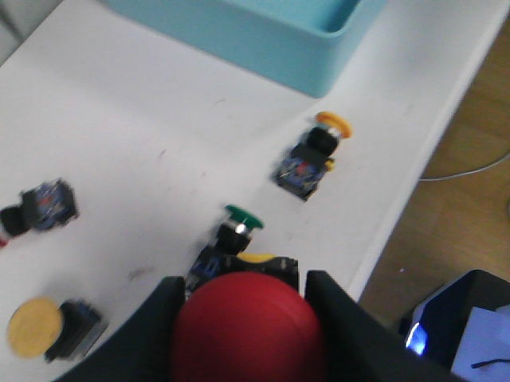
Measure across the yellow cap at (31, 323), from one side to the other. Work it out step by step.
Actual size ≈ 3.5 cm
Edges: (17, 309), (52, 344)
Apparent size = √((52 - 17)² + (344 - 309)²) = 49 px
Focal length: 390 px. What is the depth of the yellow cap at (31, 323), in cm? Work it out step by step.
Distance = focal length · actual size / apparent size = 390 · 3.5 / 49 = 27.9 cm
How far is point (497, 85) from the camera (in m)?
1.280
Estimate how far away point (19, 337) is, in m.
0.265
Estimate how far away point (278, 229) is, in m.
0.350
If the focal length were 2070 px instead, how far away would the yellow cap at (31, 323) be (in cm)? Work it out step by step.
Distance = focal length · actual size / apparent size = 2070 · 3.5 / 49 = 147.9 cm
